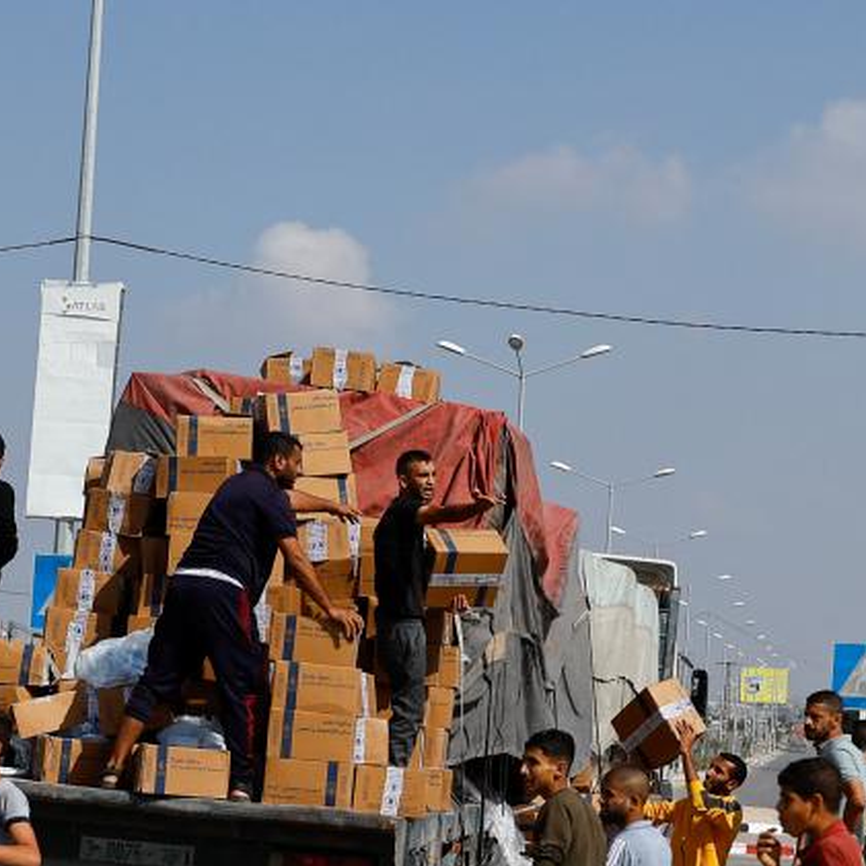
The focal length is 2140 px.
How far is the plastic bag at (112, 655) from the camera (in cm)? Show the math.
Edges: (71, 673), (148, 652)
Physical size ≈ 38.5 cm
Size in pixels = √((148 − 71)² + (673 − 652)²) = 80 px
Depth = focal length × physical size / size in pixels = 2140 × 38.5 / 80 = 1029.9 cm
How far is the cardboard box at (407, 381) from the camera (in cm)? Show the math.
Edges: (378, 373), (440, 388)
Physical size ≈ 38.6 cm
Size in pixels = √((440 − 378)² + (388 − 373)²) = 64 px
Depth = focal length × physical size / size in pixels = 2140 × 38.6 / 64 = 1290.7 cm
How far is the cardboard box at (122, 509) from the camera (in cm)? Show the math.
Edges: (83, 508), (151, 518)
Physical size ≈ 35.6 cm
Size in pixels = √((151 − 83)² + (518 − 508)²) = 69 px
Depth = focal length × physical size / size in pixels = 2140 × 35.6 / 69 = 1104.1 cm
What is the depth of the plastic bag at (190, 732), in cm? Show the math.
Edges: (153, 739), (228, 746)
Physical size ≈ 34.4 cm
Size in pixels = √((228 − 153)² + (746 − 739)²) = 75 px
Depth = focal length × physical size / size in pixels = 2140 × 34.4 / 75 = 981.5 cm
